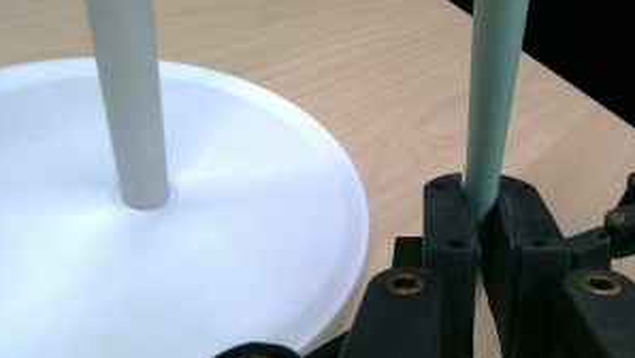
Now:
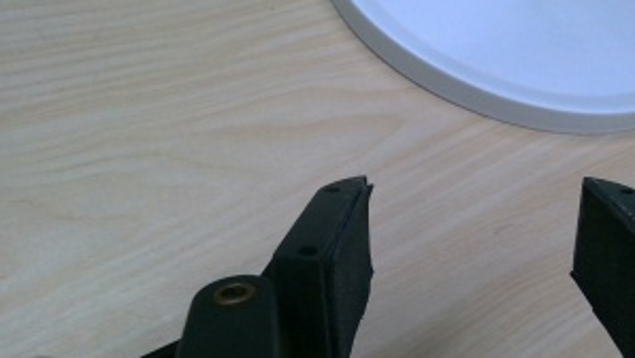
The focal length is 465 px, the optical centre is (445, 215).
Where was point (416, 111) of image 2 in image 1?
out of view
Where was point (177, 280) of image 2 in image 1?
out of view
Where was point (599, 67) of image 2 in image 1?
[221, 319]
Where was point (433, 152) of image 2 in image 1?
out of view
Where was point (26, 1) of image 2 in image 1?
out of view
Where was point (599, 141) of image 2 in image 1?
out of view
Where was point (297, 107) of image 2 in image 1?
out of view
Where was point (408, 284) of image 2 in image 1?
out of view
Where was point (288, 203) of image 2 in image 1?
out of view
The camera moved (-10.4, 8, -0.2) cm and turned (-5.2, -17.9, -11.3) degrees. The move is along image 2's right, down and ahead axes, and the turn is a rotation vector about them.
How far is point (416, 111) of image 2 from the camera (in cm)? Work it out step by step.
Same point in image 1: out of view, so can't triangulate
Estimated depth ≈ 18.6 cm
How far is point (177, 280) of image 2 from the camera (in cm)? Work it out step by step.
Same point in image 1: out of view, so can't triangulate
Estimated depth ≈ 13.3 cm
